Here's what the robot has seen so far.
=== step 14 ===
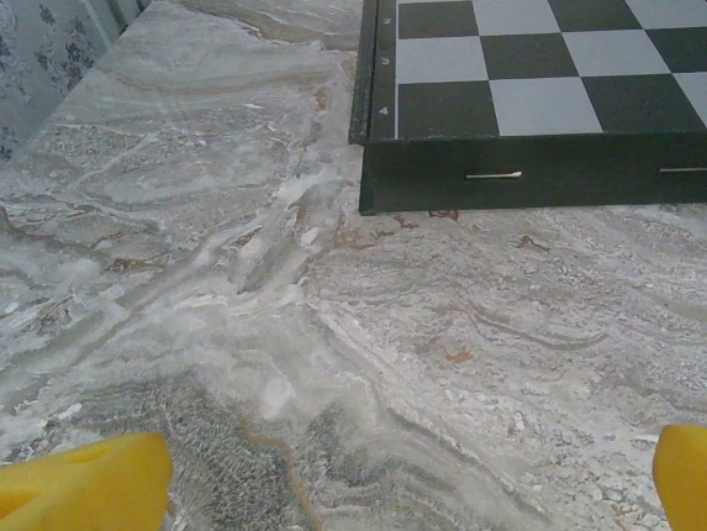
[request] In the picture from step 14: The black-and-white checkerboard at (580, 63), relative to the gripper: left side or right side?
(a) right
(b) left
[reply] (a)
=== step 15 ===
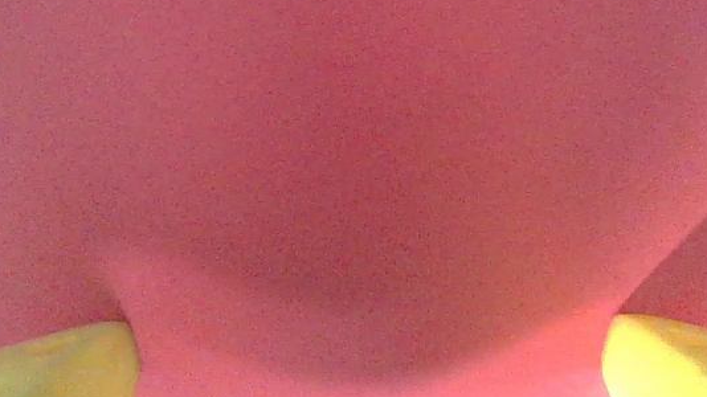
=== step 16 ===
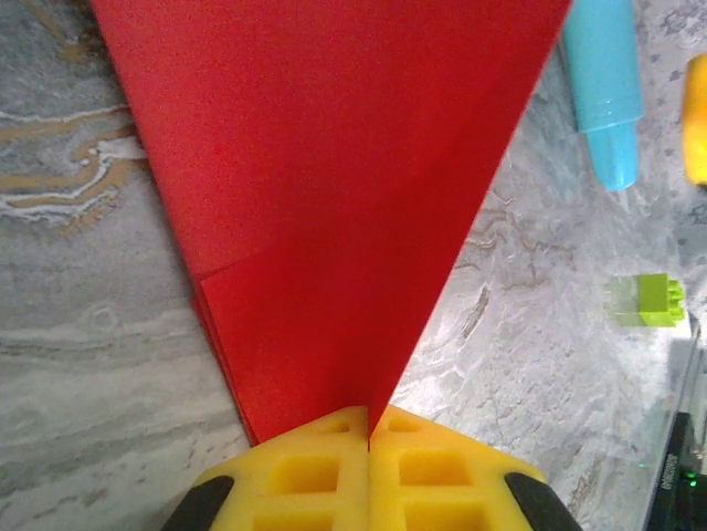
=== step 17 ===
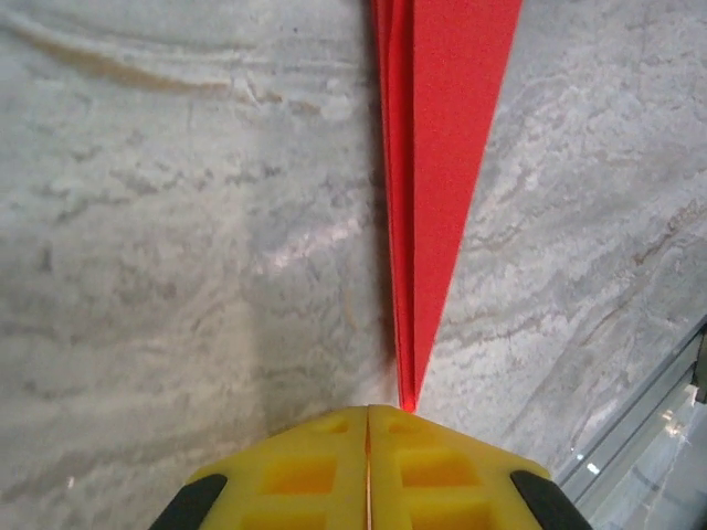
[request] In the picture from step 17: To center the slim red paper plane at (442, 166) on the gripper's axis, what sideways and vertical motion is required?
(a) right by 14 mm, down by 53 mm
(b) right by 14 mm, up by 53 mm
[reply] (b)
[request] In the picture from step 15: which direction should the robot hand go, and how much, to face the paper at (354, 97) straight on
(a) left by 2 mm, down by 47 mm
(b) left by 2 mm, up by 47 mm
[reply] (b)
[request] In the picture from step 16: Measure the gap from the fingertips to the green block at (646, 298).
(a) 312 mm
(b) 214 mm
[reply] (a)
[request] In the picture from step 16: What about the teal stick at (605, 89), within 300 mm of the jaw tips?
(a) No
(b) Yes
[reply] (b)
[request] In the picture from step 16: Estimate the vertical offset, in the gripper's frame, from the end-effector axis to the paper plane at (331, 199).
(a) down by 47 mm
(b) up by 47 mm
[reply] (b)
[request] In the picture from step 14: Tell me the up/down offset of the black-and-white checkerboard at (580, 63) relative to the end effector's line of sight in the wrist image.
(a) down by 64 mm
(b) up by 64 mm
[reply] (b)
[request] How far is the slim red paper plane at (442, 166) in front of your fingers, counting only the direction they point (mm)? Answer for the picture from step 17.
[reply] 14 mm
